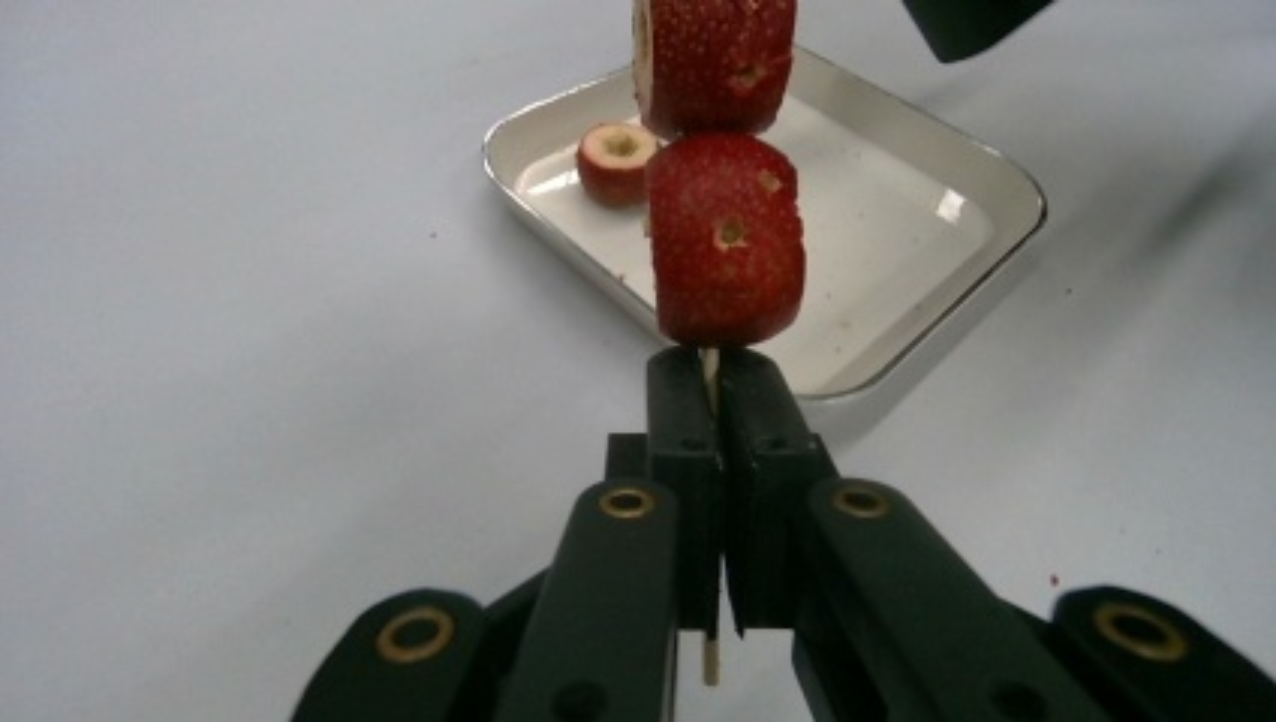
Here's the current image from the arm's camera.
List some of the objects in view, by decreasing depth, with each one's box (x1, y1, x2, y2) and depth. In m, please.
1. white metal tray: [485, 48, 1044, 397], 0.232 m
2. red fruit piece: [575, 123, 659, 208], 0.210 m

